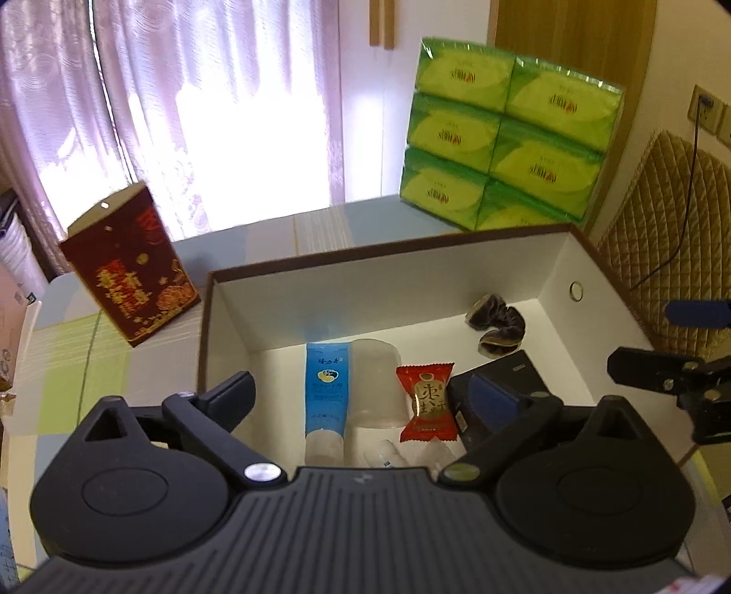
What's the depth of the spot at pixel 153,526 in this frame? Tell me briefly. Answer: Roughly 0.039 m from the viewpoint.
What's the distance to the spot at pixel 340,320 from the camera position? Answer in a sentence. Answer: It's about 0.322 m away.
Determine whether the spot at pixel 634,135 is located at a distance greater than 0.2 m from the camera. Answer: Yep.
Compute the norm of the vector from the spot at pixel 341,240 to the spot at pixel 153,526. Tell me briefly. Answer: About 0.425 m, straight-line.
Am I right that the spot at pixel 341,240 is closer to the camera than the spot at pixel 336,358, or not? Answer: Nope.
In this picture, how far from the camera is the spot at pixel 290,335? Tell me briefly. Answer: Looks like 0.322 m.
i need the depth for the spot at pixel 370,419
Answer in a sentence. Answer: That's 0.283 m.
